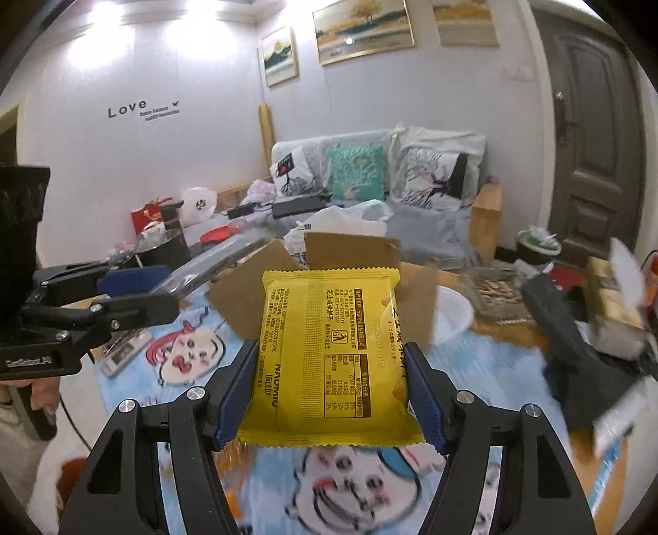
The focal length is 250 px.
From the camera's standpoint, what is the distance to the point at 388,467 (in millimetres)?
220

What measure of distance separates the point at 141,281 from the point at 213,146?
7.196 feet

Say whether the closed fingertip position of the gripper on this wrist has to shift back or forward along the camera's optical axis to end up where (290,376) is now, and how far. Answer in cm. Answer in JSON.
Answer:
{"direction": "back", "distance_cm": 2.8}

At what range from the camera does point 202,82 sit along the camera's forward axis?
144.4cm

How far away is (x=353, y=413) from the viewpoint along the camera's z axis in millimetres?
94

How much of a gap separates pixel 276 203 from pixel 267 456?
169.4cm

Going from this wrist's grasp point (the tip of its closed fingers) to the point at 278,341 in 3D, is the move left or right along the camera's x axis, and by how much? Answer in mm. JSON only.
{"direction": "left", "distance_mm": 24}

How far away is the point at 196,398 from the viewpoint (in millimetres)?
69

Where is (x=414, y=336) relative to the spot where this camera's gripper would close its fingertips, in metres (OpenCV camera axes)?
(0.069, 0.009, 0.066)

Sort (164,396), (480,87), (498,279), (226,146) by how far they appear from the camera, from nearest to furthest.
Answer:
(164,396) → (498,279) → (480,87) → (226,146)

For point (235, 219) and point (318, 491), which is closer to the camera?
point (318, 491)

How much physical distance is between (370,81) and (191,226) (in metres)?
1.675

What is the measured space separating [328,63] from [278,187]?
3.807ft

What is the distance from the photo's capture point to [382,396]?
3.82 inches

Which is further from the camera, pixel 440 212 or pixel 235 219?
pixel 235 219

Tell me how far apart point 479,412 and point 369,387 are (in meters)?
0.049

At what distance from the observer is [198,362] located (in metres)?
0.388

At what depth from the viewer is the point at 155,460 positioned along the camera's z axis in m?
0.054

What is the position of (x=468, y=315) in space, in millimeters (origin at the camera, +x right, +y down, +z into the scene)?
(230, 56, 368)

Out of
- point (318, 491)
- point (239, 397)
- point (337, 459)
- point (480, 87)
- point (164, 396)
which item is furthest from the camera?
point (480, 87)

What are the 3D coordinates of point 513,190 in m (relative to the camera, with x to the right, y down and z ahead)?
(1.151, -0.558, 1.188)

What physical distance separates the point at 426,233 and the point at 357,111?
1.169 m

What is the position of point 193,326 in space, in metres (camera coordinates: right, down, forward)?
(-0.288, 0.097, 0.480)

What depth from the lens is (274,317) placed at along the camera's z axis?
0.388 ft

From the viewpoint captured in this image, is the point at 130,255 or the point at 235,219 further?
the point at 235,219

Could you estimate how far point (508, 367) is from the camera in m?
0.299

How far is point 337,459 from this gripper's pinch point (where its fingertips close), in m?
0.200
